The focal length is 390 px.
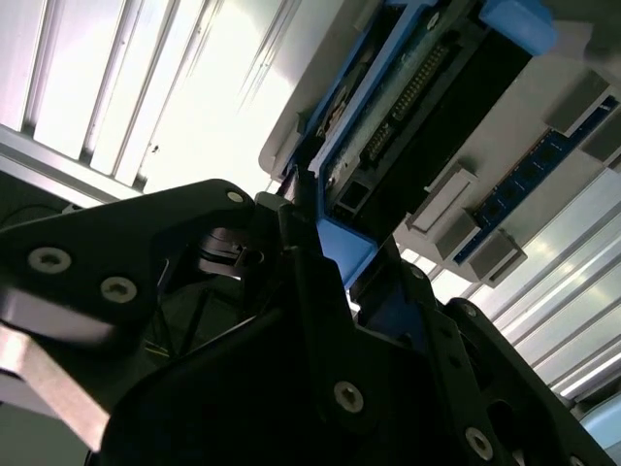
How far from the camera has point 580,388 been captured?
1.289 ft

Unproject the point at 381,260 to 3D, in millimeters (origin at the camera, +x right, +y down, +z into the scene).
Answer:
(25, 10, 132)

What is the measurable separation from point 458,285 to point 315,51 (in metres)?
0.221

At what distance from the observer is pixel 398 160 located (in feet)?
0.355

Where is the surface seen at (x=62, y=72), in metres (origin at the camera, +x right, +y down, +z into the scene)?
(-0.157, -0.102, 0.243)

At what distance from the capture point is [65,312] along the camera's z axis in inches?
2.29

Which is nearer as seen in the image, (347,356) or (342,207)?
(347,356)

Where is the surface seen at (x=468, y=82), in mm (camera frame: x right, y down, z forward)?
(40, -37, 96)

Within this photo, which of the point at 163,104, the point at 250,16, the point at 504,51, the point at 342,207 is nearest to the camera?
the point at 504,51

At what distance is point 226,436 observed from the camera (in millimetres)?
57

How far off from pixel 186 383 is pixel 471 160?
250 mm

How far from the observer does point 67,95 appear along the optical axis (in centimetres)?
25.1

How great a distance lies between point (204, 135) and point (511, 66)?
0.696 feet

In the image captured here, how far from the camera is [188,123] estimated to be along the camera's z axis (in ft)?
0.855

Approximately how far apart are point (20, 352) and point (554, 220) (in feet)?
1.087

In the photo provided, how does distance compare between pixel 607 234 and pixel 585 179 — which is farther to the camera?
pixel 607 234

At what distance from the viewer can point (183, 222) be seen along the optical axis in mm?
89

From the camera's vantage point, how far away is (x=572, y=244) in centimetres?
30.5

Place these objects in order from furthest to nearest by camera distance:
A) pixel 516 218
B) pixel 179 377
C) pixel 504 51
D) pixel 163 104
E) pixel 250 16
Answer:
pixel 516 218
pixel 163 104
pixel 250 16
pixel 504 51
pixel 179 377

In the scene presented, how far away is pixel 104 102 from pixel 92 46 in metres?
0.034

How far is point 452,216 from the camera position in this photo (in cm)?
28.2

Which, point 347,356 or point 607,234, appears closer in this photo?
point 347,356
